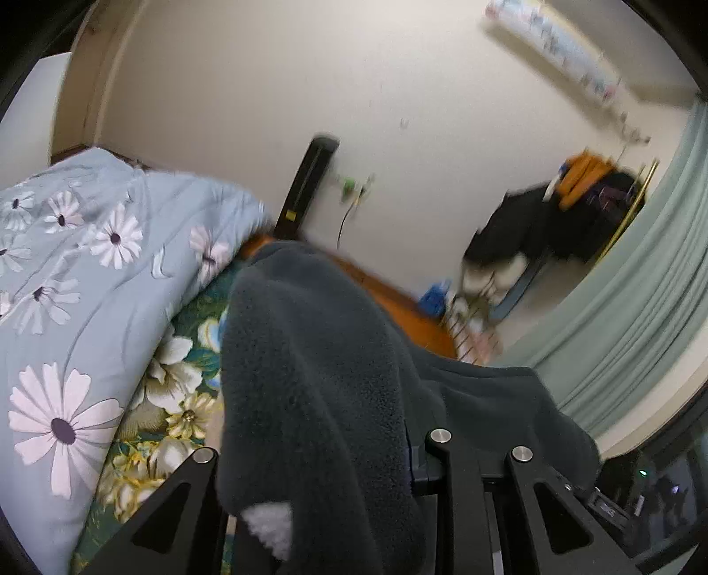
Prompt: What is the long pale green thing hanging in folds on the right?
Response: A curtain

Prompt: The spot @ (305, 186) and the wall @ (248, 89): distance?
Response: 28 inches

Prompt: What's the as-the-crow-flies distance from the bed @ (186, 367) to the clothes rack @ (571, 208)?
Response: 63 inches

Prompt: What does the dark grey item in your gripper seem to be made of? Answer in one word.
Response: Fabric

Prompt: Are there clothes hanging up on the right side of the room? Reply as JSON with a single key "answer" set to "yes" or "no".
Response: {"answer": "yes"}

